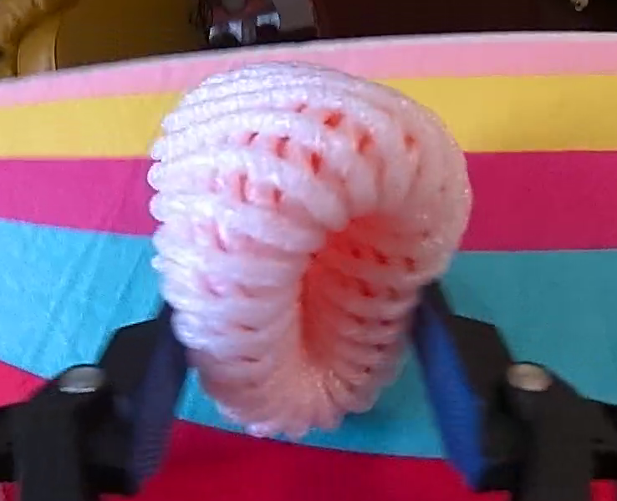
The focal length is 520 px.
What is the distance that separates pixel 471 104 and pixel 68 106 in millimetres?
202

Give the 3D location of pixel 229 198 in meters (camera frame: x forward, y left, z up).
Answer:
(0.083, 0.013, 0.008)

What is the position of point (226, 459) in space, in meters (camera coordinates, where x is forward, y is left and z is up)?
(0.126, 0.021, -0.055)

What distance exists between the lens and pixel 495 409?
7.8 centimetres

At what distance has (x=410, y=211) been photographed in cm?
9.2

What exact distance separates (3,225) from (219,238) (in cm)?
16.8

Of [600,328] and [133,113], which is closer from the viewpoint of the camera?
[600,328]

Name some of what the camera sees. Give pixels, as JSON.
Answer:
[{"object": "pink foam mesh fruit sleeve", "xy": [308, 265]}]

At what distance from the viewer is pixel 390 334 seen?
109 mm

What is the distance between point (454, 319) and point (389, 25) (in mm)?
519

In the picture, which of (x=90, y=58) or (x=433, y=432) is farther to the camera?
(x=90, y=58)

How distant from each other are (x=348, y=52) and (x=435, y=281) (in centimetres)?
13.6

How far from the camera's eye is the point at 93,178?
0.668 ft

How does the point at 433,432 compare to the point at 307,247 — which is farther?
the point at 433,432

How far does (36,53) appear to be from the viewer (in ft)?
2.408

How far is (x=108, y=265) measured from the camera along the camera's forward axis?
0.173 metres

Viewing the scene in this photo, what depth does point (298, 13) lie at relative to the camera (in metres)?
1.408

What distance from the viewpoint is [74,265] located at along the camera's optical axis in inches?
6.99
